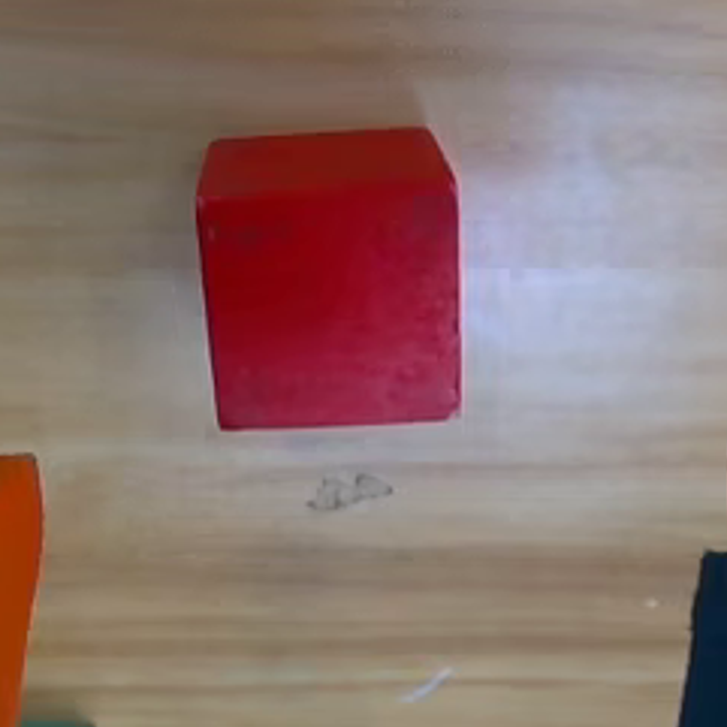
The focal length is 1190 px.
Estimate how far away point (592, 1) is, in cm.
20.6
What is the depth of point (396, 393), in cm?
19.3
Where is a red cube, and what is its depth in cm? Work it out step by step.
Location: (327, 230)
Edge pixels: (206, 285), (456, 273)
Size in pixels = √((456 − 206)² + (285 − 273)²) = 250 px
Real size ≈ 3.9 cm
Depth = focal length × real size / size in pixels = 1190 × 3.9 / 250 = 18.6 cm
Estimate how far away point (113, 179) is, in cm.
21.7
